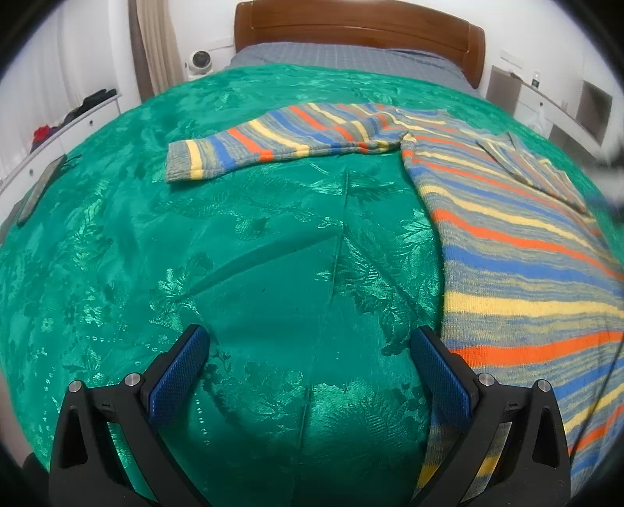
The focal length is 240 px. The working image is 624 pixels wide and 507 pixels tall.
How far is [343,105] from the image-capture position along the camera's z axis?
0.905 feet

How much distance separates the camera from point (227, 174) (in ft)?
0.53

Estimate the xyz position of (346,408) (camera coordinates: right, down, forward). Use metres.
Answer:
(0.013, 0.054, 0.073)

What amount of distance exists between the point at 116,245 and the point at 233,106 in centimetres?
27.1

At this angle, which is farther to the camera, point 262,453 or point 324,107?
point 324,107

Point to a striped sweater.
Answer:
(518, 249)

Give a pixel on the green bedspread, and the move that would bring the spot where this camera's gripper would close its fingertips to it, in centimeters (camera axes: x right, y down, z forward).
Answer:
(233, 233), offset (-3.8, -4.7, -0.9)

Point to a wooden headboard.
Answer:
[359, 35]

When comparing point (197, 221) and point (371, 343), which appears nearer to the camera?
point (371, 343)

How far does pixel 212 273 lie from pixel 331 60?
126.0 cm

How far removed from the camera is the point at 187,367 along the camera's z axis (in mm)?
73

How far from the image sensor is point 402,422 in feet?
0.22

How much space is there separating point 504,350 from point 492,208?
0.12 metres

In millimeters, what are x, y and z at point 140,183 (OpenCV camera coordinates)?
(-139, -61, 158)

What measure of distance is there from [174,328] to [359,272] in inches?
3.38

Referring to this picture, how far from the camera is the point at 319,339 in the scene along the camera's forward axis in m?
0.09

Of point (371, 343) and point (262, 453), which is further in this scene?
point (371, 343)

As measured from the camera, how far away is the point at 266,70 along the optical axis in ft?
2.18

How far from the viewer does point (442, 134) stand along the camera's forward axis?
231 mm

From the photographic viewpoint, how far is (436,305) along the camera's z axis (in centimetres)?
9.7
